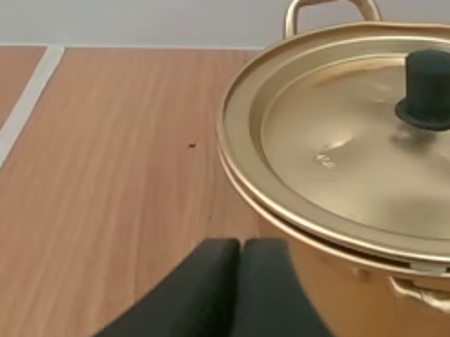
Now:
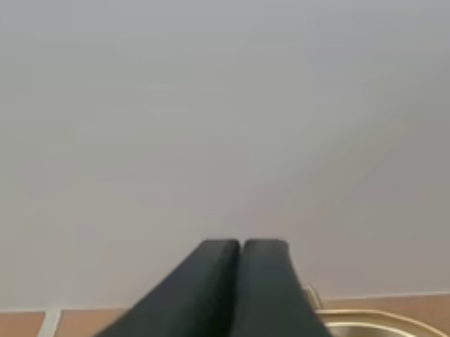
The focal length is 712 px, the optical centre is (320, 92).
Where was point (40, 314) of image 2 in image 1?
[40, 48]
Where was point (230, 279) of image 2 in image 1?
on the gripper
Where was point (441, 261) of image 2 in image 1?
out of view
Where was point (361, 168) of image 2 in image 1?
out of view
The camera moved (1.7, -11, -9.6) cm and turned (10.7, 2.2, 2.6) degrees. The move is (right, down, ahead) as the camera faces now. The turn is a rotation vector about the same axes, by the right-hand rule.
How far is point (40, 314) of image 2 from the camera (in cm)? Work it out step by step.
Same point in image 1: (40, 48)
Lens distortion: small
Without the rotation = (40, 48) rotated by (-10.7, -2.2, -2.6) degrees = (7, 196)
Disparity in y = 196 - 314 = -118 px
Pixels from centre = 196 - 92 = 104 px
Depth = (focal length * move down - pixels from centre * move ahead) / disparity = (712 * (-11) - 104 * (-9.6)) / (-118) = (-7832 - (-998.4)) / (-118) = -6833.6 / (-118) = 57.9 cm
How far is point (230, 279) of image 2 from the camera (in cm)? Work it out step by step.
Same point in image 1: it moves with the camera, so can't triangulate
Depth by eye ~ 10.7 cm
